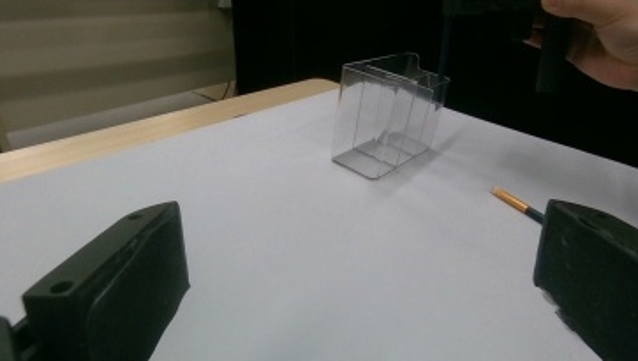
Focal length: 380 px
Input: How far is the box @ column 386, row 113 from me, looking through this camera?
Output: 0.350 m
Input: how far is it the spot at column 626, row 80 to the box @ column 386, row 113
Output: 0.226 m
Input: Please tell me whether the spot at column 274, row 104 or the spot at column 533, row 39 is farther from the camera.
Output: the spot at column 274, row 104
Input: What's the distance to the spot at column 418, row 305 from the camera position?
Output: 0.247 m
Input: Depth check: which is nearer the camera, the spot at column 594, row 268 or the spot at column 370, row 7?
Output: the spot at column 594, row 268
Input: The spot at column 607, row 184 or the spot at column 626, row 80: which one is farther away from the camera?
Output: the spot at column 607, row 184
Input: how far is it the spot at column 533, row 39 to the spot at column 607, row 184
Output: 0.186 m
